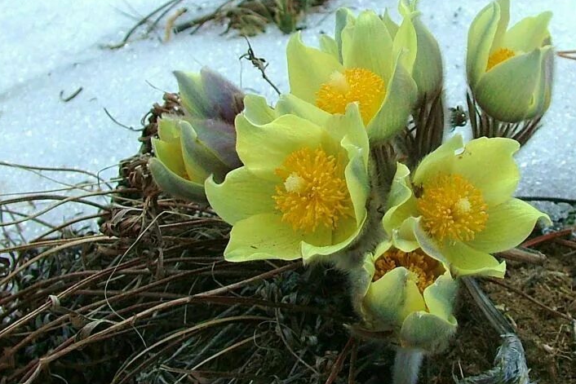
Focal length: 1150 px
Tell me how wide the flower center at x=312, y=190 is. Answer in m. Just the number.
0.024

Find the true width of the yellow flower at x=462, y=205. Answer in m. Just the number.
0.048

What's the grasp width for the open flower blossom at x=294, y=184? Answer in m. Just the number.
0.059

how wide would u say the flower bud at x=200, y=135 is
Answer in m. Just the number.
0.030

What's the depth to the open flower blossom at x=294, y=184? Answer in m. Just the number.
0.339

